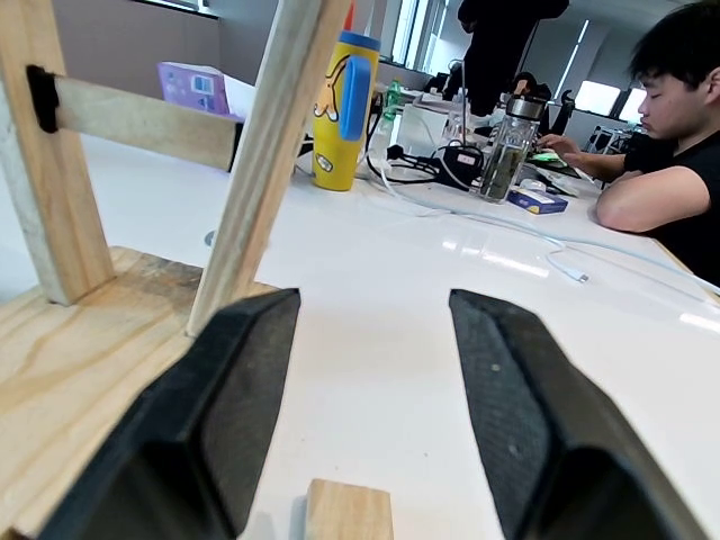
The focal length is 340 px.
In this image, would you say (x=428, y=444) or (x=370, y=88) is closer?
(x=428, y=444)

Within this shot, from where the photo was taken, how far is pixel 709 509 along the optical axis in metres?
0.193

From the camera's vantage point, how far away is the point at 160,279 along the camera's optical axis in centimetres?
23.7

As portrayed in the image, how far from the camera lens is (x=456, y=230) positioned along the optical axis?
1.680ft

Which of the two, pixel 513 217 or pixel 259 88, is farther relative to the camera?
pixel 513 217

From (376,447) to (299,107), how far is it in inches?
7.00

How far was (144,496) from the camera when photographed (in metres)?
0.050

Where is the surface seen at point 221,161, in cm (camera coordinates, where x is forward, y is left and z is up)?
(17.4, 7.4, 6.4)

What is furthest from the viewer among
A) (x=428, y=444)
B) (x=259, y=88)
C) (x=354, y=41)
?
(x=354, y=41)

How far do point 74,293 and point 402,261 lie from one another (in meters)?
0.287

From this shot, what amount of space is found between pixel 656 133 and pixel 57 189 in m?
1.037

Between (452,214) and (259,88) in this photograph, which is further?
(452,214)

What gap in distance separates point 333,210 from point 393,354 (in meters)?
0.281

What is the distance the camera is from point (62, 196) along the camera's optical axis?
7.36 inches

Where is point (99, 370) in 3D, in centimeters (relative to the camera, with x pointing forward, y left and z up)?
(16.9, 13.2, -4.2)

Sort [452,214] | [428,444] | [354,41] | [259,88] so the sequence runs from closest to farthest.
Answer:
[259,88] < [428,444] < [354,41] < [452,214]

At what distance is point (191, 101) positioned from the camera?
0.556 meters

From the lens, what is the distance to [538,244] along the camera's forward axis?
0.524m

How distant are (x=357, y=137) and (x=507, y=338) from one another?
47.0cm

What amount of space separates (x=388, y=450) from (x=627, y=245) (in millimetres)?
639

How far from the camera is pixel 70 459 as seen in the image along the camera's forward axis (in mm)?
134

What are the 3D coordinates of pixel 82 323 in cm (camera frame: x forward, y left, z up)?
(19.1, 15.9, -2.1)

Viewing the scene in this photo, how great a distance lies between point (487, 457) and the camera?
0.246 feet
